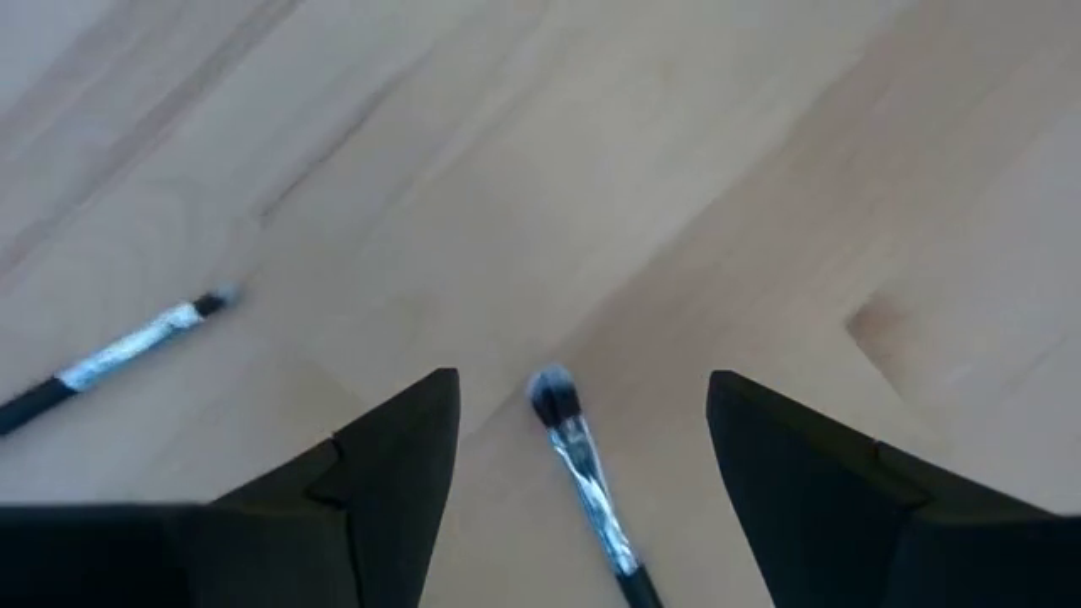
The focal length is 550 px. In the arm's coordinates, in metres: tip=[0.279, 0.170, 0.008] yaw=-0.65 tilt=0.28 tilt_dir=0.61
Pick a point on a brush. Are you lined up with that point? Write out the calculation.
Brush: pixel (583, 465)
Going straight down, the gripper lands at: (574, 369)
Gap right in the image: about 0.002 m
Gap up in the image: about -0.022 m
Image right, in the arm's axes = (cos(yaw), sin(yaw)) = (cos(-0.65), sin(-0.65)) = (0.796, -0.605)
Image up, in the arm's axes = (-sin(yaw), cos(yaw)) = (0.605, 0.796)
Move = gap right * image right + gap up * image up = 0.002 * (0.796, -0.605) + (-0.022) * (0.605, 0.796) = (-0.012, -0.019) m
Target = tip + move = (0.279, 0.170) + (-0.012, -0.019) = (0.267, 0.151) m
Length of the move = sqrt((-0.012)^2 + (-0.019)^2) = 0.022 m
Lined up (within 0.02 m)? 0.022 >= 0.02, so no
